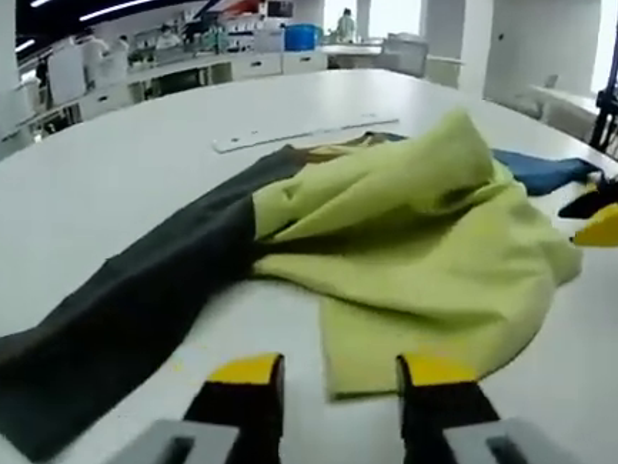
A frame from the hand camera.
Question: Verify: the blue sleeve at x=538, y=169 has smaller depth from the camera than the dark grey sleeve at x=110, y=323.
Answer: No

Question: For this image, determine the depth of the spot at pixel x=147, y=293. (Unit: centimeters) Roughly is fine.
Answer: 15 cm or so.

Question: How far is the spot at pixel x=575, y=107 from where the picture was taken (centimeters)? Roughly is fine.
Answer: About 128 cm.

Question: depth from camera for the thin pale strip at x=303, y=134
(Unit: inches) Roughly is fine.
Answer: Roughly 16 in.

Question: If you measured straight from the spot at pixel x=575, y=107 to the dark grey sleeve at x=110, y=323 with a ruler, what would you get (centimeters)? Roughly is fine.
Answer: Straight line: 236 cm.

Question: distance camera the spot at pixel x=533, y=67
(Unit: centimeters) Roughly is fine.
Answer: The camera is 313 cm from the spot at pixel x=533, y=67.

